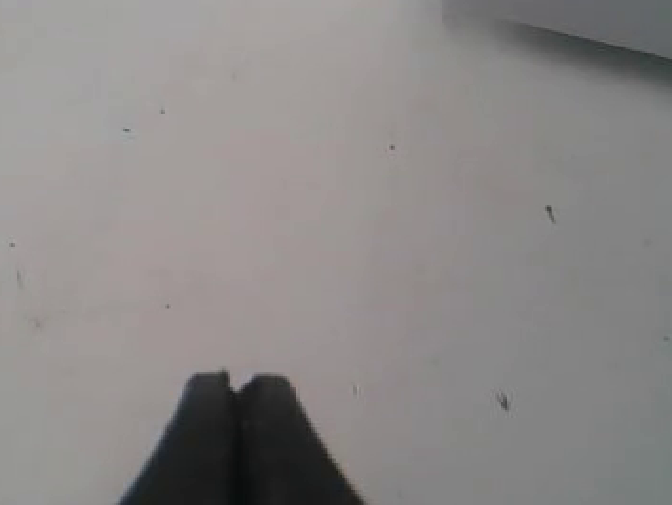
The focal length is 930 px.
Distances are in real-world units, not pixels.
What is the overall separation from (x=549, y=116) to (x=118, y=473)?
0.197m

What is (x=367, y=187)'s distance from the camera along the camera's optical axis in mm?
308

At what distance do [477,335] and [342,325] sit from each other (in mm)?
39

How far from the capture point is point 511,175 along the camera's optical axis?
1.050 ft

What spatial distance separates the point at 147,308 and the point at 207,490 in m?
0.185

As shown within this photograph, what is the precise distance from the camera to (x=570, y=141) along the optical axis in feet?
1.100

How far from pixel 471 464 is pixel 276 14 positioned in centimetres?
18.7

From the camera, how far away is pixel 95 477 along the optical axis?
0.236 meters

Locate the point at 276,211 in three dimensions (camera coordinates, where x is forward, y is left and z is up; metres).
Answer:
(0.296, 0.019, 0.013)

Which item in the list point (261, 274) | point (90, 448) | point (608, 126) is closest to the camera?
point (90, 448)

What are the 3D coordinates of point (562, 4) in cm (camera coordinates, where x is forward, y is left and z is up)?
(33.0, -7.7, 8.5)

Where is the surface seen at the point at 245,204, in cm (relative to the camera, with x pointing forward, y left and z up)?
(29.7, 2.9, 1.5)

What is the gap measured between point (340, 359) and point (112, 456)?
68 mm

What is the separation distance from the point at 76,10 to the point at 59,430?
0.172 meters

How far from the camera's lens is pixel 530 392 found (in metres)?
0.271

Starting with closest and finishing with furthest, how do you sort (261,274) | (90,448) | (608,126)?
(90,448) < (261,274) < (608,126)

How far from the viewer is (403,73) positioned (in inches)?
13.56

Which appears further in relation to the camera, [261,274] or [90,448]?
[261,274]

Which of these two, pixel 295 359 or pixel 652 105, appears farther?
pixel 652 105

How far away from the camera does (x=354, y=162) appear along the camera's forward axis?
0.314 m

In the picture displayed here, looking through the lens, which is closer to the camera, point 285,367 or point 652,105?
point 285,367

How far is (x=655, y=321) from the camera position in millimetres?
292

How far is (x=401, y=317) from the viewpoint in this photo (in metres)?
0.279
